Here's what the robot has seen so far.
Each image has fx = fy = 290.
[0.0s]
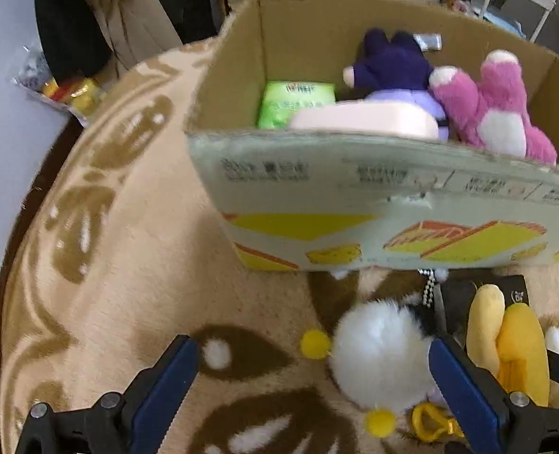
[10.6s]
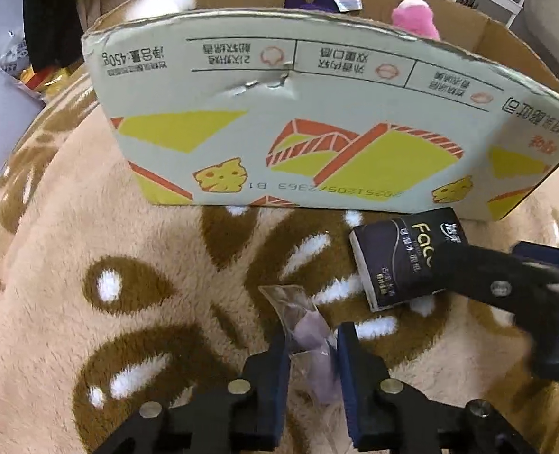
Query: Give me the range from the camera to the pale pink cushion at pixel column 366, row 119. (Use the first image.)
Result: 4.6 inches
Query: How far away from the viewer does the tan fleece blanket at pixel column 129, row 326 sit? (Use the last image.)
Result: 5.3 inches
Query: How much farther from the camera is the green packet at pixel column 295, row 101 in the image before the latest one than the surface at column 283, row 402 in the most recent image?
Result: 4.4 inches
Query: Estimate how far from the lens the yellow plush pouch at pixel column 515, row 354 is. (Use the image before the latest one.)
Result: 3.2 inches
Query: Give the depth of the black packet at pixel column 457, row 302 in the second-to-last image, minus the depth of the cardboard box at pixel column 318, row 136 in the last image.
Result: 1.0 inches
